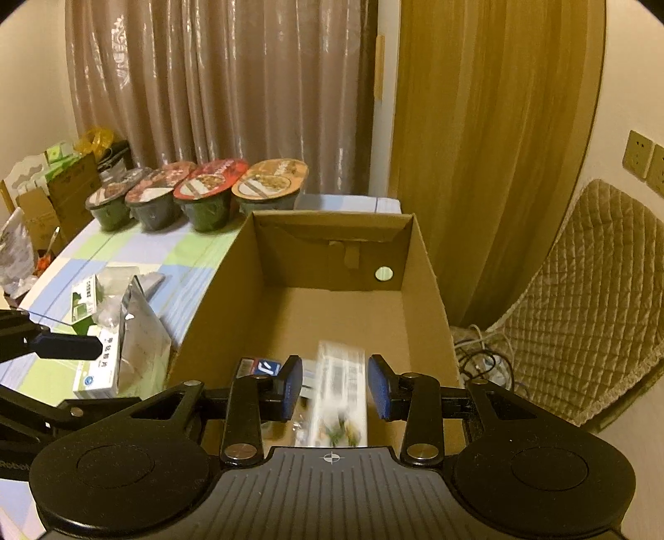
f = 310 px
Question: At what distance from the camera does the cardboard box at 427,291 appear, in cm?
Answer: I'd estimate 30.9 cm.

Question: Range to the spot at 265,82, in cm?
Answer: Approximately 123.8 cm.

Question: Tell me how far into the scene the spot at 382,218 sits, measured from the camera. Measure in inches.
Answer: 14.9 in from the camera.

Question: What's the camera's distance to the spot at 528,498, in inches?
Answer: 1.5 in or so.

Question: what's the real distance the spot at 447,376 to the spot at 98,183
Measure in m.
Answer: That's roughly 1.662 m.

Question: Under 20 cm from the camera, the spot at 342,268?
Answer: No.

